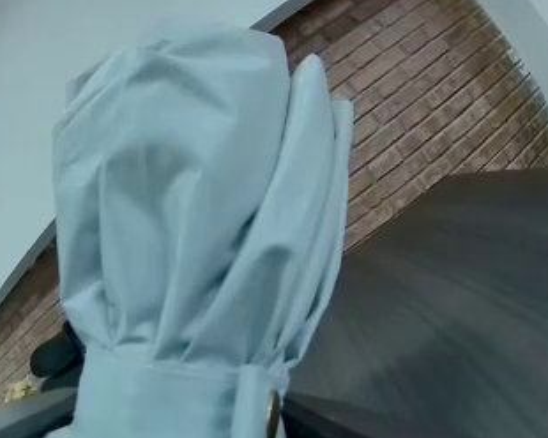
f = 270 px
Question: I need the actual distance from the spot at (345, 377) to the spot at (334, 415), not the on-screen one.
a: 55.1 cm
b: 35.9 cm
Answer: b: 35.9 cm

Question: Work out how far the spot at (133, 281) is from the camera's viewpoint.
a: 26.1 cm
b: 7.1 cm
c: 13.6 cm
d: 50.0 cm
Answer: b: 7.1 cm

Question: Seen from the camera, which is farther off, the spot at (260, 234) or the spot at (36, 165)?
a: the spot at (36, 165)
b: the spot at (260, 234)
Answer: a: the spot at (36, 165)

